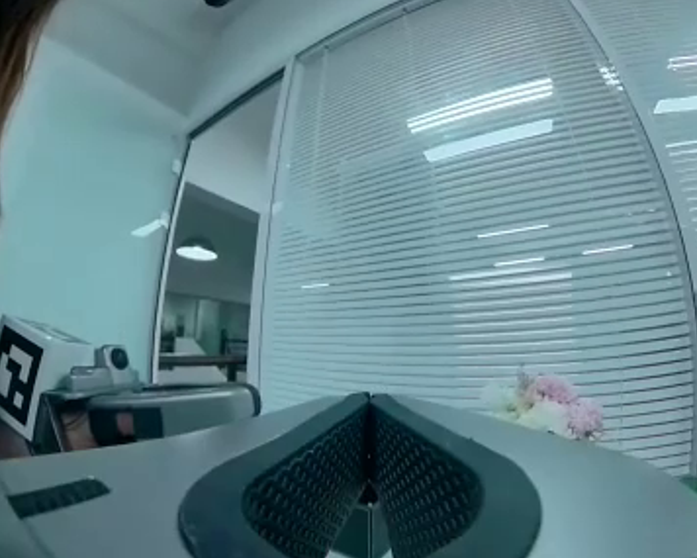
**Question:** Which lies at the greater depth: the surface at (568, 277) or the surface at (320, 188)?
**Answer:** Farther: the surface at (320, 188)

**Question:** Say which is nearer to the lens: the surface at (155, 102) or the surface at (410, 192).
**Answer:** Closer: the surface at (410, 192)

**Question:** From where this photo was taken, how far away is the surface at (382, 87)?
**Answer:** Its depth is about 87.4cm.

